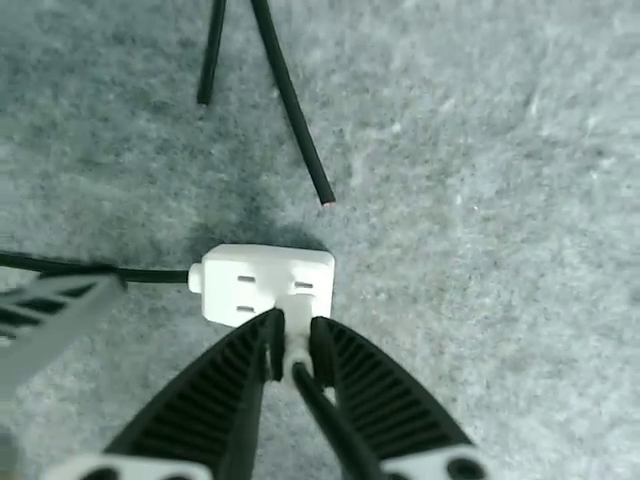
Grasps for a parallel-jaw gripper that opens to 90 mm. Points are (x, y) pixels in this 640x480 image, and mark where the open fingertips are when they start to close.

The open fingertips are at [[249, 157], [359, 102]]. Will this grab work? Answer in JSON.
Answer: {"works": true}

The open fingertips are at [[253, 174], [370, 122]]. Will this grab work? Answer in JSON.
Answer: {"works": true}

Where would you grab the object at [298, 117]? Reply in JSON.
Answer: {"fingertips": [[269, 146], [338, 116]]}

